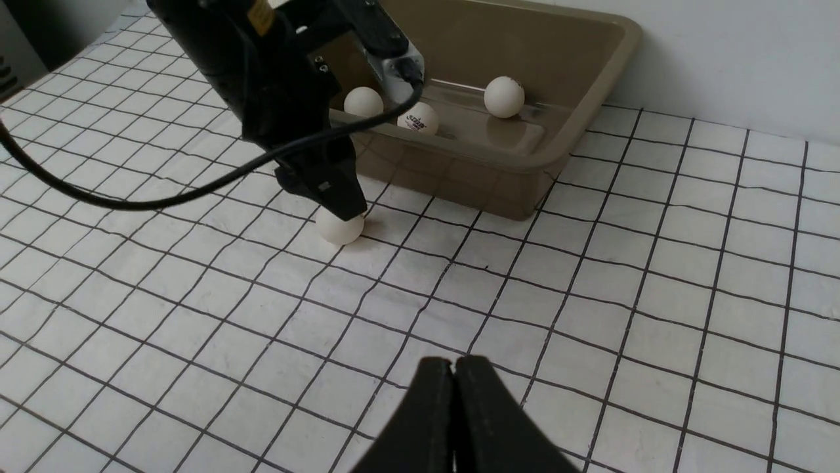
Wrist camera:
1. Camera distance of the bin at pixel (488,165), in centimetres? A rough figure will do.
44 cm
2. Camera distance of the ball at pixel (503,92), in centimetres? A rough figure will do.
59 cm
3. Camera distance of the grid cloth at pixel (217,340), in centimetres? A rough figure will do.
47 cm
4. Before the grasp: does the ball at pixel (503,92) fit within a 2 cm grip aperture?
No
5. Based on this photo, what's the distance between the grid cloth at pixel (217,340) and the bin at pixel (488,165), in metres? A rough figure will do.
0.25 m
